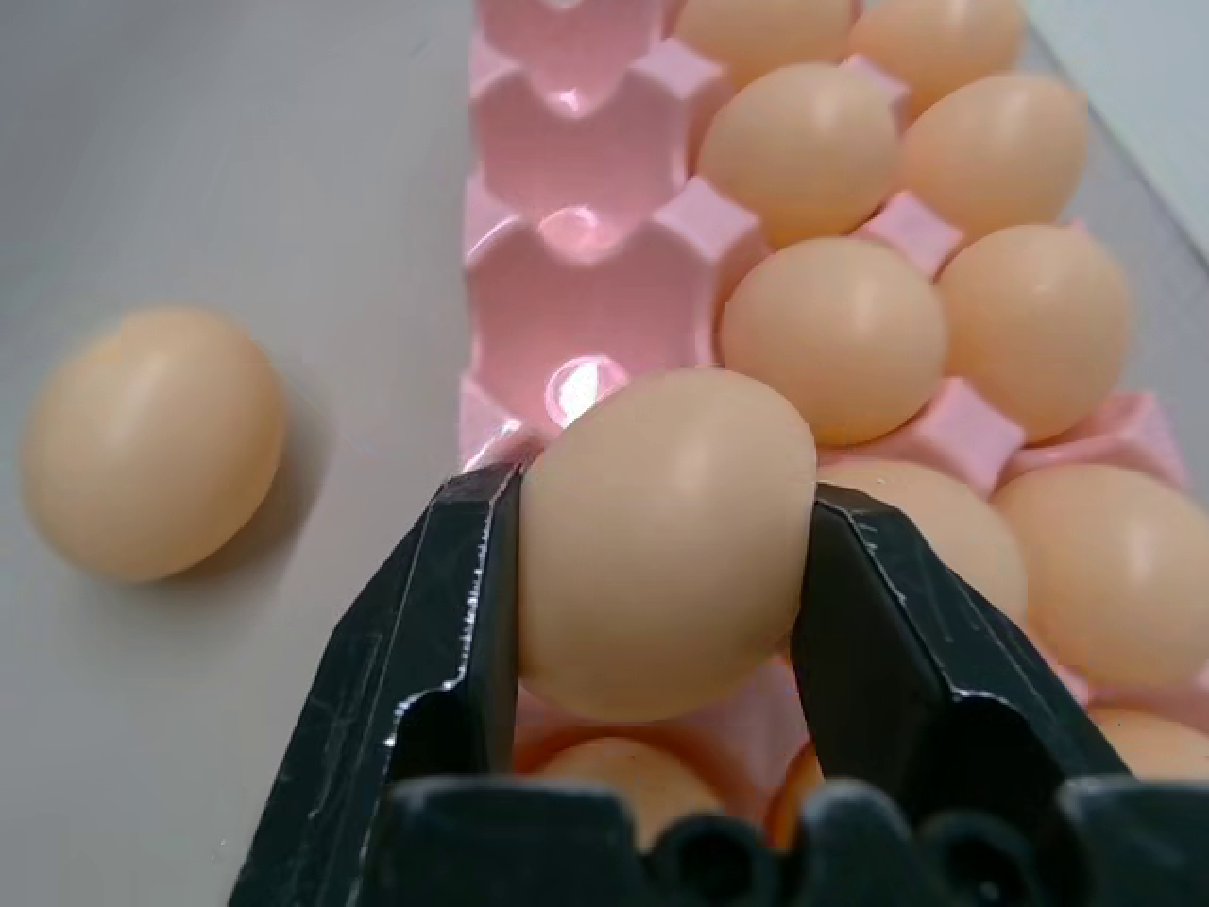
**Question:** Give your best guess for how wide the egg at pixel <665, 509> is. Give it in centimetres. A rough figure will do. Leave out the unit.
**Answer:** 3

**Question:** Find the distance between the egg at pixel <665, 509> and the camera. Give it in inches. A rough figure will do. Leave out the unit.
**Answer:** 3

